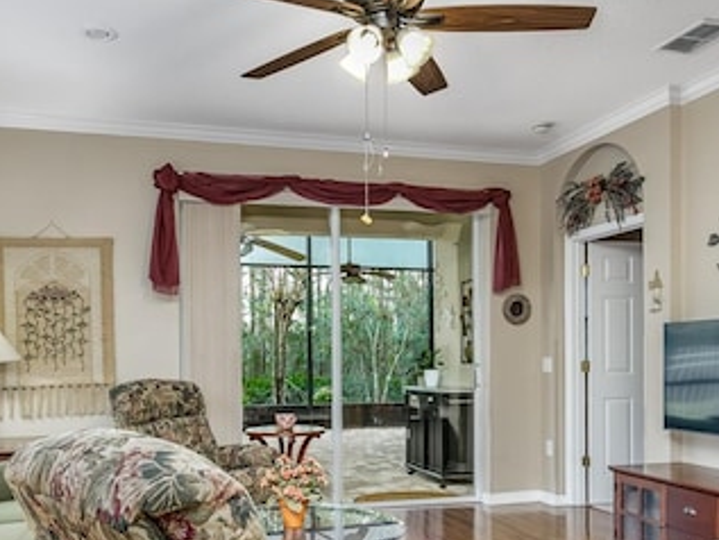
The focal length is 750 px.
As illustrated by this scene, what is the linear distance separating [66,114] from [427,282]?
3201 mm

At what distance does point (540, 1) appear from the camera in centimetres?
352

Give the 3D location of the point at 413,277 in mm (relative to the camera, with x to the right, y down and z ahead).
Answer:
(457, 82, 6487)

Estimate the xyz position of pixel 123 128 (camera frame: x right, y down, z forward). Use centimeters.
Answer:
(-162, -96, 512)

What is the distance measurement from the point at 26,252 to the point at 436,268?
3.35m

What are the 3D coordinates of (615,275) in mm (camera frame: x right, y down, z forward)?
(1971, 60, 5912)

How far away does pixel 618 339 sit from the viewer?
5913 millimetres

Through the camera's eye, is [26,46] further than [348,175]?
No

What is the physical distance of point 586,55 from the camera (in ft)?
13.7

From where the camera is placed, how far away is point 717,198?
4.47 metres

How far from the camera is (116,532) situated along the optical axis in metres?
1.05

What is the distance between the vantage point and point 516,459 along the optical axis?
5.88 meters

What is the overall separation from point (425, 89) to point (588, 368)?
3.14 m

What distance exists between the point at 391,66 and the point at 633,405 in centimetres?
403

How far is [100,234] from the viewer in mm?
5040

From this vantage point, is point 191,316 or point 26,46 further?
point 191,316

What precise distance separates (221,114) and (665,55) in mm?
2670

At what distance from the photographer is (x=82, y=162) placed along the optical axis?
5.05 metres

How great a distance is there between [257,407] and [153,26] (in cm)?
316

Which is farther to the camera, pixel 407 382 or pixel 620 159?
pixel 407 382

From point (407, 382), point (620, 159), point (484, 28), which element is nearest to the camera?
point (484, 28)

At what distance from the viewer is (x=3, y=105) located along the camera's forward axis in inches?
186

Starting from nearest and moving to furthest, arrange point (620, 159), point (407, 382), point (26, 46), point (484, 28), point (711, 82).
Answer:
1. point (484, 28)
2. point (26, 46)
3. point (711, 82)
4. point (620, 159)
5. point (407, 382)
